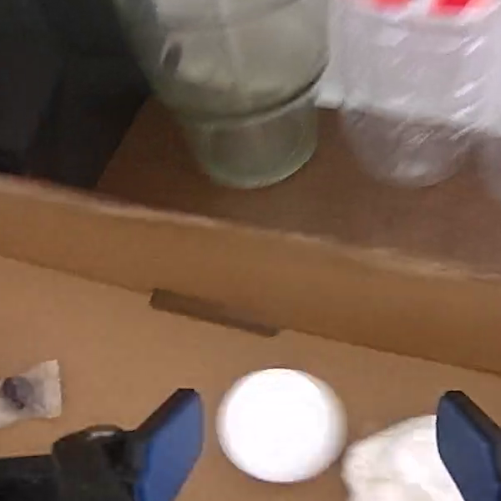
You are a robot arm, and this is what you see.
Width of the round white plastic cap at (283, 436) please. A rough figure will do. Answer: 5 cm
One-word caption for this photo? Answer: Box
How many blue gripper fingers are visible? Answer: Two fingers
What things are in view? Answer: A cardboard box holding a round white object, a small clear packet and something crumpled and white, with a glass vessel and a clear plastic bottle behind it and blue gripper fingers in front.
